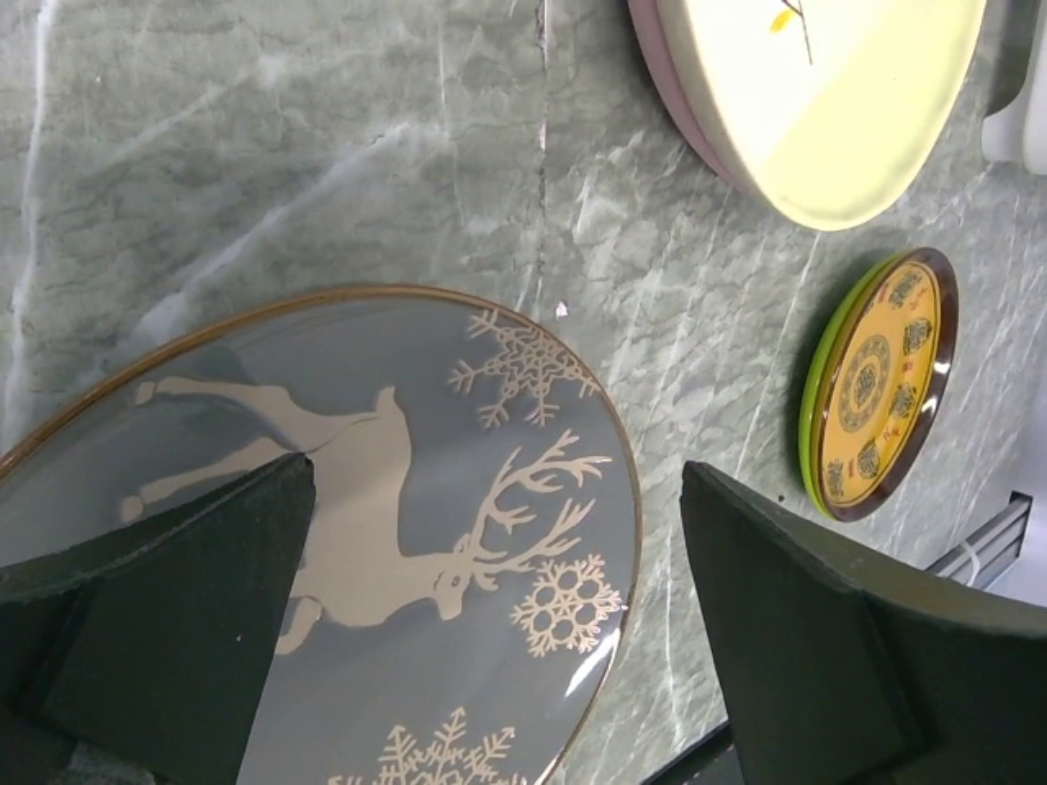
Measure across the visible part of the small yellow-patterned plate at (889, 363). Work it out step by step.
Physical span ~ 14.8 cm
Edges: (844, 519), (922, 249)
Span in the image = sqrt((922 - 844)**2 + (519 - 249)**2) = 281 px
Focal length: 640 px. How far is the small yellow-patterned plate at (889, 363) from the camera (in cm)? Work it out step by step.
Depth = focal length * physical span / span in the image = 640 * 14.8 / 281 = 33.7 cm
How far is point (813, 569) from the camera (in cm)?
8.4
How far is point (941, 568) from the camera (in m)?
0.547
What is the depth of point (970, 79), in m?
0.360
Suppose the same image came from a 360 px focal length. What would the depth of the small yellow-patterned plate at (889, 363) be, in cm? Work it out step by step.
Depth = focal length * physical span / span in the image = 360 * 14.8 / 281 = 19.0 cm
